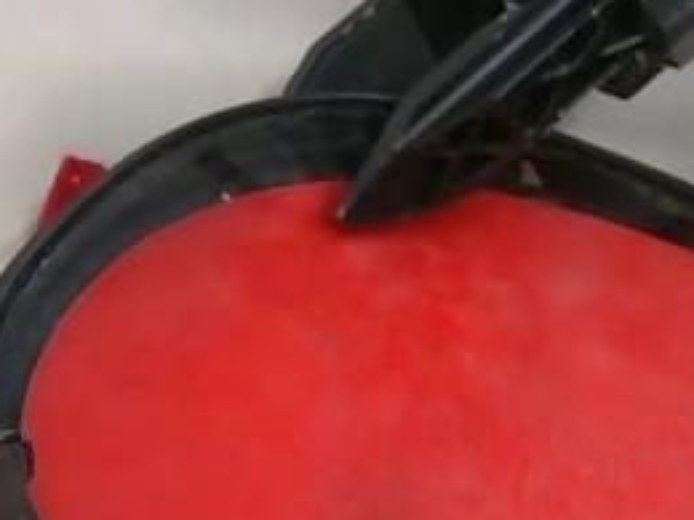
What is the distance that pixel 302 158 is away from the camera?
239 millimetres

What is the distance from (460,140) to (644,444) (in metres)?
0.07

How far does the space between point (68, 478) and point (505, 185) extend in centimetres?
12.5

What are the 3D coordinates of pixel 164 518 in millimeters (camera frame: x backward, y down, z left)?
(-165, 42, 29)

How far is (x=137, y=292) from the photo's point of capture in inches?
7.77

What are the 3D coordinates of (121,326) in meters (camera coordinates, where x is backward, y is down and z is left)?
(-0.189, 0.012, 0.040)

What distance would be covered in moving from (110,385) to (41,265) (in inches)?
1.11

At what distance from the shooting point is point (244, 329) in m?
0.21

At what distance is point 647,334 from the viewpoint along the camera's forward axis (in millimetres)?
223

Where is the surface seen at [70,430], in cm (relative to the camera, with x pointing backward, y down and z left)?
(-16.8, 2.8, 4.5)

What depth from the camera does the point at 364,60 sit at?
259 mm

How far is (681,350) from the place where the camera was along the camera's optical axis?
0.22m

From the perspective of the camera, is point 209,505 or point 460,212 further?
point 460,212

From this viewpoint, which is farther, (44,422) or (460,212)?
(460,212)

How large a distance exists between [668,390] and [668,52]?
0.07 m

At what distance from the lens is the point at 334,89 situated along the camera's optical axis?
0.828 feet

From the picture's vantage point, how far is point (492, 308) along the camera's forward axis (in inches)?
8.77

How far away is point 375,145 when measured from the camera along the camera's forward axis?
239 mm

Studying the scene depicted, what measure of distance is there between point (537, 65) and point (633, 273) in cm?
5.0

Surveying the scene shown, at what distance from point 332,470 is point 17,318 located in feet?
0.20
